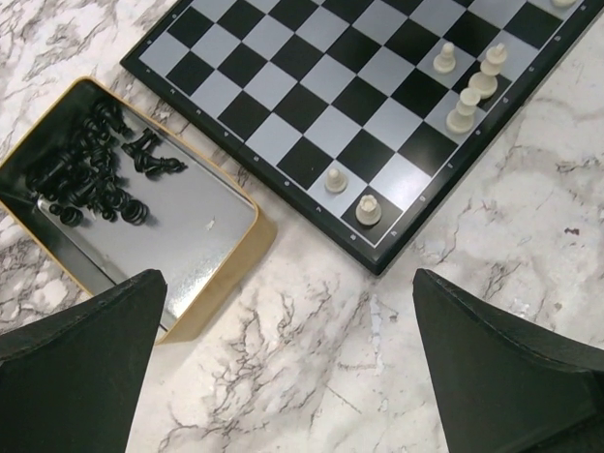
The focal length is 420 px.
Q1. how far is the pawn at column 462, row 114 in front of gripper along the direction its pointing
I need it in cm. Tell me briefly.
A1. 15.3 cm along the approach axis.

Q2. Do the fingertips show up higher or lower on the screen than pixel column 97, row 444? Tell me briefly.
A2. The fingertips are higher in the photo.

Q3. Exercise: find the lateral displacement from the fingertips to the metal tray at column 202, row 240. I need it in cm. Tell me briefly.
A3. It's 7.3 cm left.

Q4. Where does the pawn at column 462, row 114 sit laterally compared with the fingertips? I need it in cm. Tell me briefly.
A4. 11.1 cm right, roughly.

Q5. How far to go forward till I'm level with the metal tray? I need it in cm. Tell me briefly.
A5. Around 11.9 cm to go.

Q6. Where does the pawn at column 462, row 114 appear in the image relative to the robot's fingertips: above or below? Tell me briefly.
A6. The pawn at column 462, row 114 appears above the robot's fingertips in the image.

